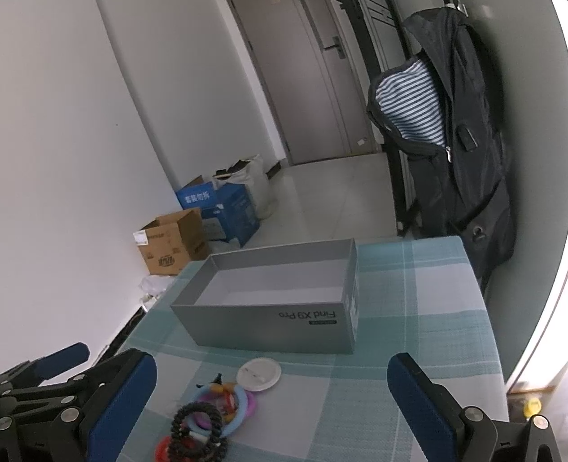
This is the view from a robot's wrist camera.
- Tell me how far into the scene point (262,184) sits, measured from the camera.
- Somewhere near 65.9 inches.
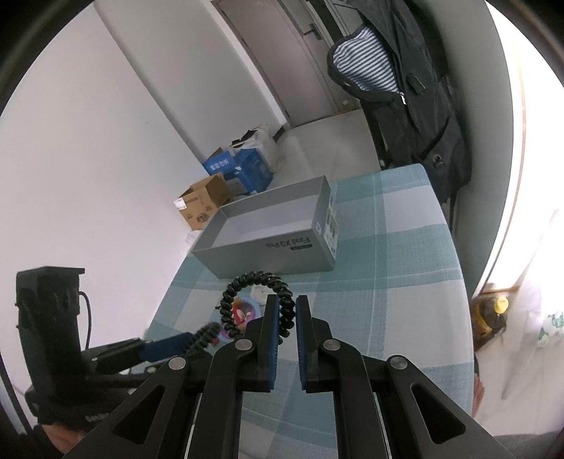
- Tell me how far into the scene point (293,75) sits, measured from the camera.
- Somewhere near 72.2 inches.
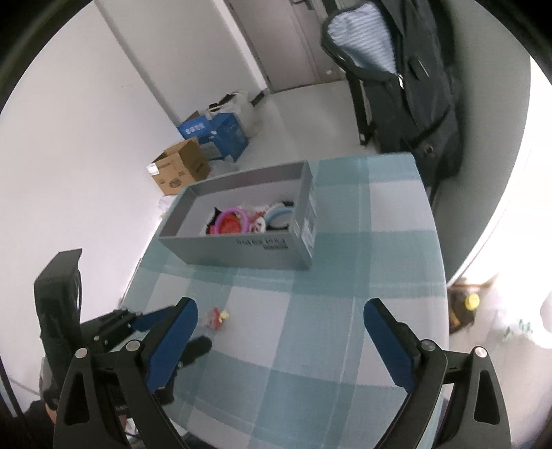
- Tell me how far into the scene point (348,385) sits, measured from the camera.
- Somewhere near 5.3 inches.
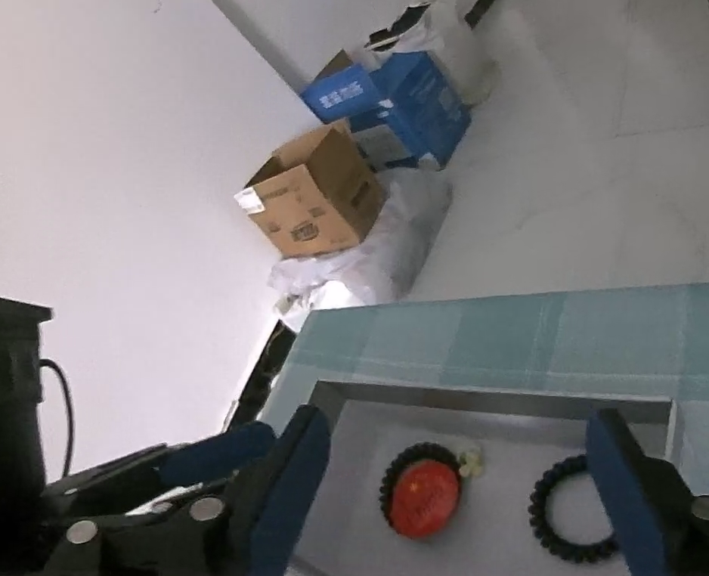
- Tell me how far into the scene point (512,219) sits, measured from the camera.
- Somewhere near 37.6 inches.
